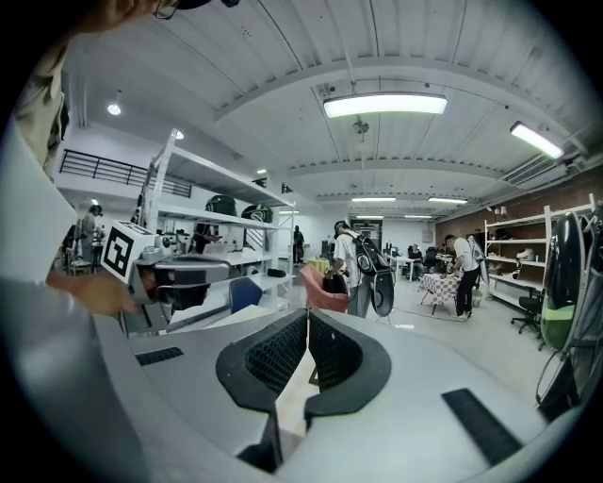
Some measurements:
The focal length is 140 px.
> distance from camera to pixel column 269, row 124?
I'd estimate 1753 millimeters.
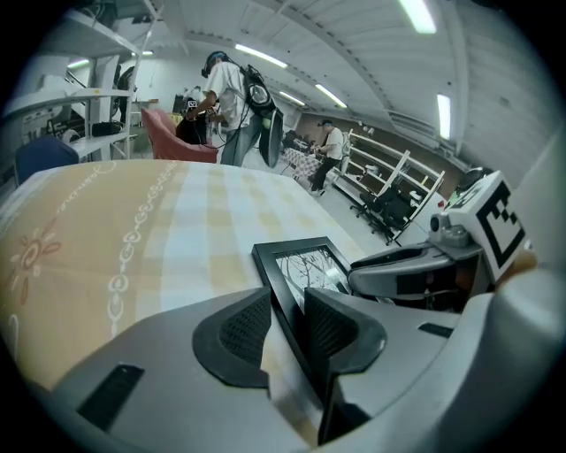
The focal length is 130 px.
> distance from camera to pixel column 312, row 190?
I'd estimate 2979 millimeters.
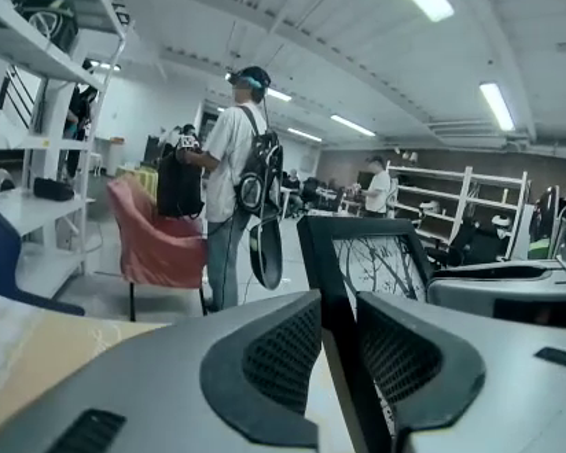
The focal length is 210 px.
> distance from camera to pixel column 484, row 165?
I'd estimate 2669 millimeters.
